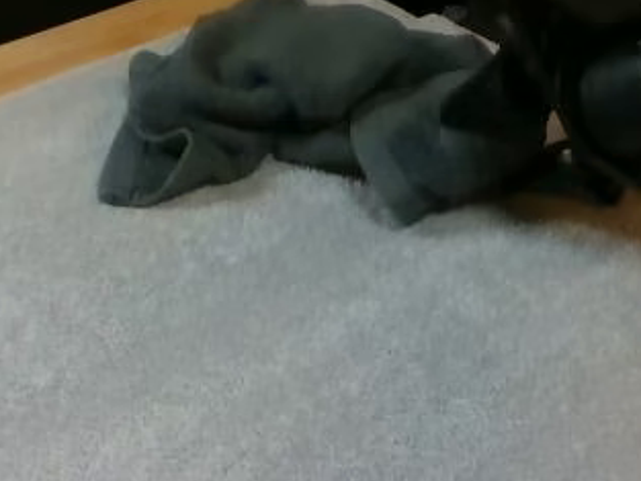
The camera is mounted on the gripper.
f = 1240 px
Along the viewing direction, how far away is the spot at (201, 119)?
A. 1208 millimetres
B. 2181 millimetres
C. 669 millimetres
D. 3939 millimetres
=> C. 669 millimetres
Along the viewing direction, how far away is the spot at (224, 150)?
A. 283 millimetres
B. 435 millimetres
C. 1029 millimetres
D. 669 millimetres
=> D. 669 millimetres
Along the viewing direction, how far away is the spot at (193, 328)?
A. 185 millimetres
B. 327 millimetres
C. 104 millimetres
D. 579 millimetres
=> D. 579 millimetres
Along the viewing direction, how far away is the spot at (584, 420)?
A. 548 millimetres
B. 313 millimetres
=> A. 548 millimetres
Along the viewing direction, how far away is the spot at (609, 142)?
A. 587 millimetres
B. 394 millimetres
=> A. 587 millimetres
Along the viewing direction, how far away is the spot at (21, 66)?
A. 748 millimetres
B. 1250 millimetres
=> A. 748 millimetres
